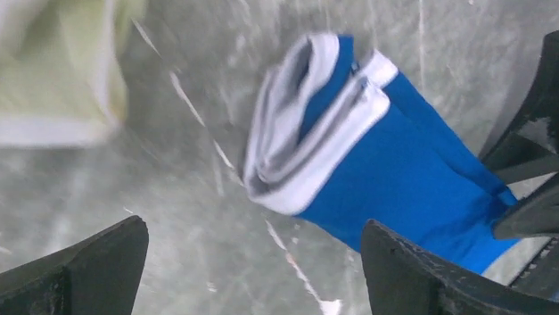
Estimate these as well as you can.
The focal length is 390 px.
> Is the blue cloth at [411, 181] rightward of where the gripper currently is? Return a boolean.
True
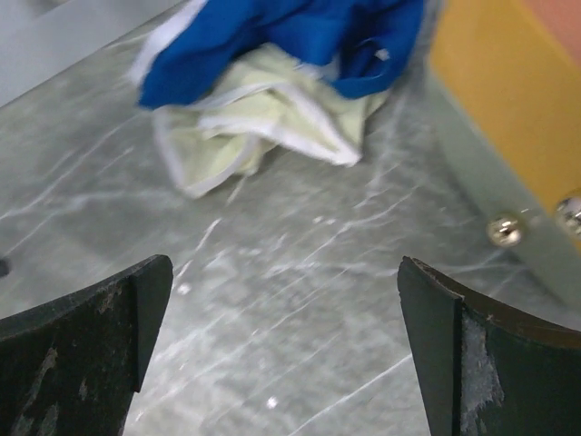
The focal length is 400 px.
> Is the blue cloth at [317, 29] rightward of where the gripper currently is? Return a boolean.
True
